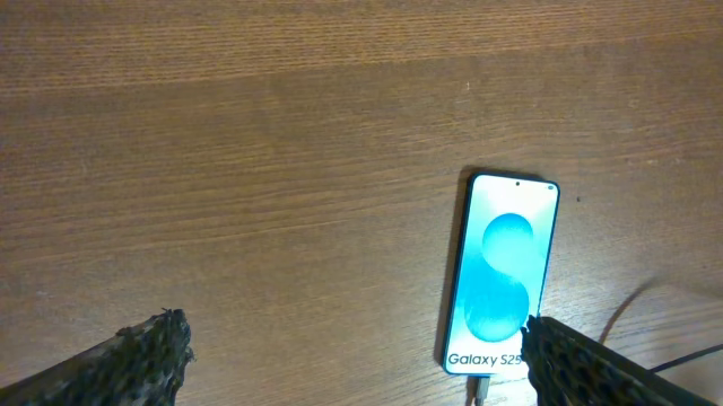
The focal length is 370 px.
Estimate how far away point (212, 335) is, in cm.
25.2
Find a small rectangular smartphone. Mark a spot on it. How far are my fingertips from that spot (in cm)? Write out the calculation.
Where the fingertips would meet: pixel (358, 333), depth: about 9.5 cm
Small rectangular smartphone: pixel (511, 208), depth: about 27.8 cm
Forward = object depth - fingertip depth = 27.8 - 9.5 = 18.3 cm
Right of the fingertips: about 11.4 cm
Down from the fingertips: about -3.0 cm
Straight-line distance = sqrt(forward^2 + right^2 + down^2) = sqrt(18.3^2 + 11.4^2 + (-3.0)^2) = 21.8 cm
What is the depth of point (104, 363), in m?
0.067
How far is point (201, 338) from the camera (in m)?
0.250
